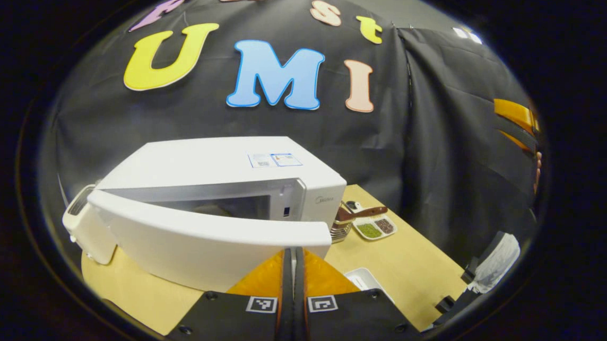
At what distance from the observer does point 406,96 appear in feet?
2.494

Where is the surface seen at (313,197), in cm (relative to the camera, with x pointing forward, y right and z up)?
(25.3, 1.6, -4.6)

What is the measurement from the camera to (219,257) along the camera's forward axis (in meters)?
0.121

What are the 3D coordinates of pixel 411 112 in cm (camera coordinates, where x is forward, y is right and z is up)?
(77.8, 62.7, 38.2)

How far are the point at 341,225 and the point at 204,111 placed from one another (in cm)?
56.5

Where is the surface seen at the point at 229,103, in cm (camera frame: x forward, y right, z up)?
(48.3, -24.1, 25.4)

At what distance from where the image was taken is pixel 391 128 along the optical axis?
0.808m

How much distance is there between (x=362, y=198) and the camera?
69.9 centimetres

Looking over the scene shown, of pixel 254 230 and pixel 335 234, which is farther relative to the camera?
pixel 335 234

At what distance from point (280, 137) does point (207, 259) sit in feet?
1.336

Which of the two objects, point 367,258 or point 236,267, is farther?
point 367,258

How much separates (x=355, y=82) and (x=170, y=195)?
82.3cm

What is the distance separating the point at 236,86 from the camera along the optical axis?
471mm

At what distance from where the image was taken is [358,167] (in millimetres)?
804

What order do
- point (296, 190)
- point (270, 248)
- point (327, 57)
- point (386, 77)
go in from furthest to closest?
point (386, 77), point (327, 57), point (296, 190), point (270, 248)

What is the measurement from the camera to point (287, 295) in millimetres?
69

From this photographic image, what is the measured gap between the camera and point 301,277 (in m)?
0.089

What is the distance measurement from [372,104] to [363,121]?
0.396ft

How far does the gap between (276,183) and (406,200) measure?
93.3 centimetres

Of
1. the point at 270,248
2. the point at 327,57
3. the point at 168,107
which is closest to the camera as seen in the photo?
the point at 270,248

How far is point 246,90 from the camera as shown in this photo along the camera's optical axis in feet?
1.615

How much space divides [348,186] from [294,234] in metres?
0.694

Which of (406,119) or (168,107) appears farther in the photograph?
(406,119)
